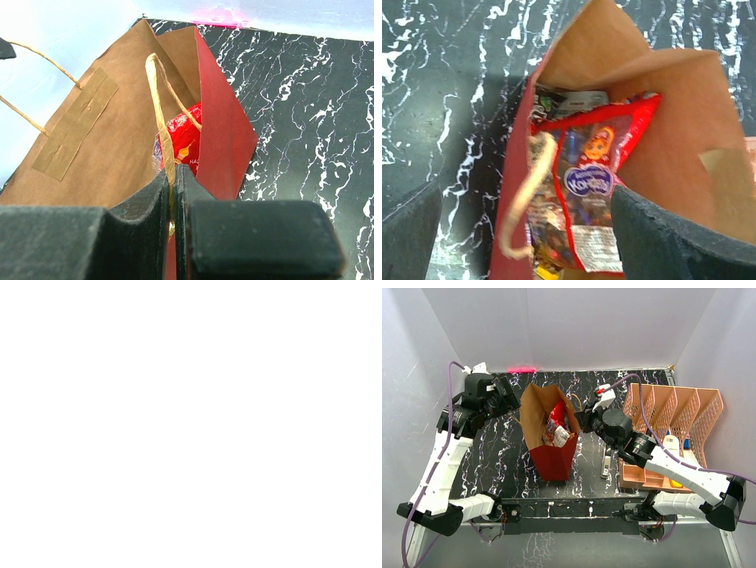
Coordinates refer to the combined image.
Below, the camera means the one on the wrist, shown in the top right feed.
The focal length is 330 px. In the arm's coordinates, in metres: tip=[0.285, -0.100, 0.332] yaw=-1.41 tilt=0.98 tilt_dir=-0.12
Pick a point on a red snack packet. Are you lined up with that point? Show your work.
Red snack packet: at (597, 187)
Where the gripper would land, going straight down: (439, 171)
Error right in the image ≈ 0.139 m
Error up in the image ≈ -0.012 m
Image right, in the arm's axes = (cos(yaw), sin(yaw)) = (cos(-1.41), sin(-1.41)) = (0.160, -0.987)
Image up, in the arm's axes = (-sin(yaw), cos(yaw)) = (0.987, 0.160)
Move = error right · image right + error up · image up = 0.139 · (0.160, -0.987) + (-0.012) · (0.987, 0.160) = (0.010, -0.139) m
New position = tip + move = (0.285, -0.100) + (0.010, -0.139) = (0.295, -0.239) m
Length of the move = √(0.010² + (-0.139)²) = 0.139 m
Lined up (within 0.02 m)? 0.139 ≥ 0.02, so no
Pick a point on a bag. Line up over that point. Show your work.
Bag: at (685, 120)
Where the gripper would land, going straight down: (439, 171)
Error right in the image ≈ 0.196 m
Error up in the image ≈ 0.052 m
Image right, in the arm's axes = (cos(yaw), sin(yaw)) = (cos(-1.41), sin(-1.41)) = (0.160, -0.987)
Image up, in the arm's axes = (-sin(yaw), cos(yaw)) = (0.987, 0.160)
Move = error right · image right + error up · image up = 0.196 · (0.160, -0.987) + 0.052 · (0.987, 0.160) = (0.083, -0.185) m
New position = tip + move = (0.285, -0.100) + (0.083, -0.185) = (0.368, -0.285) m
Length of the move = √(0.083² + (-0.185)²) = 0.203 m
Already lined up (within 0.02 m)? 0.203 ≥ 0.02, so no
